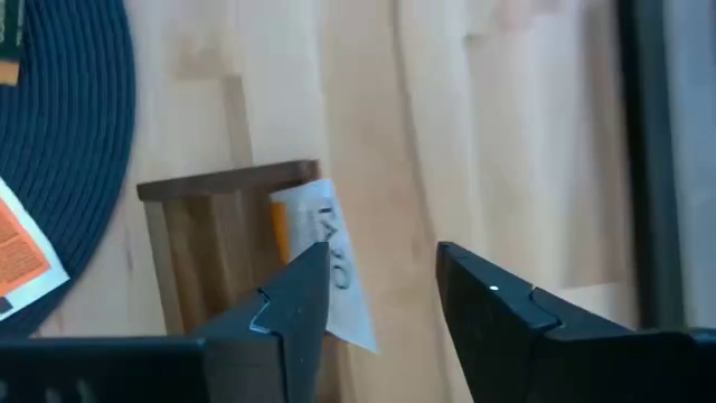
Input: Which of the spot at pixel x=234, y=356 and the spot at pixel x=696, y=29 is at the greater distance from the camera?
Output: the spot at pixel x=696, y=29
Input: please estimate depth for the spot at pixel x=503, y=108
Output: 8.7 in
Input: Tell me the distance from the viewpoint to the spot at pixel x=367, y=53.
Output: 8.3 in
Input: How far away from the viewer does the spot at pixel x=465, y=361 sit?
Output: 3.5 in
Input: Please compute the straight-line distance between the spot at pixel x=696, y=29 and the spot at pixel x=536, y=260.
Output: 6.6 in
